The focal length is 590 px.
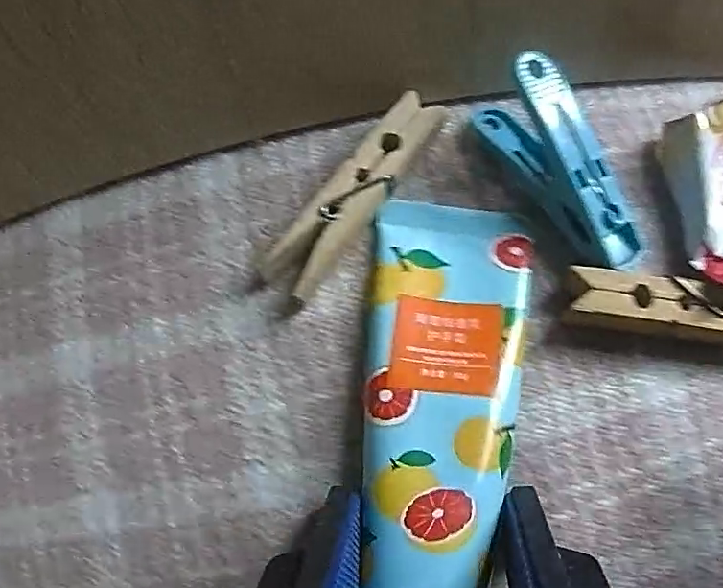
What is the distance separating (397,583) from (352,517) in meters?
0.016

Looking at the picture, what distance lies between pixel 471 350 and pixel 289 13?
0.085 meters

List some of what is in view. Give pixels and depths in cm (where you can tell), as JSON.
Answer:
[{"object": "pink checked cloth", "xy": [59, 420]}, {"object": "wooden clothespin", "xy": [347, 199]}, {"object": "blue plastic clothespin", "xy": [568, 160], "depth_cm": 11.6}, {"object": "light-blue hand cream tube", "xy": [438, 391], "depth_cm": 11.5}]

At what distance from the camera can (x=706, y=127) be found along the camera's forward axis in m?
0.118

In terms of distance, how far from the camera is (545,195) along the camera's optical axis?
12.8 cm

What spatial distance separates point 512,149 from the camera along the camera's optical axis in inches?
5.26

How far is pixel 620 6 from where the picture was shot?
4.90 inches

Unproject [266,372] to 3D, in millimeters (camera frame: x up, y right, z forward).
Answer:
(-18, -22, 134)

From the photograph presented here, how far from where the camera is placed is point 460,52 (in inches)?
5.36

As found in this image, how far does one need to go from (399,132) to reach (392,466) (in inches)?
3.06

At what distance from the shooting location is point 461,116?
0.486 feet

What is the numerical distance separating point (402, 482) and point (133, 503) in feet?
0.216

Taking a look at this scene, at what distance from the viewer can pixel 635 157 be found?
0.455ft

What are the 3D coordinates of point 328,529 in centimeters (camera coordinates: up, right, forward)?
(-4.4, -0.7, 10.5)

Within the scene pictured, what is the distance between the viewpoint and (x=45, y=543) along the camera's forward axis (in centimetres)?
12.6
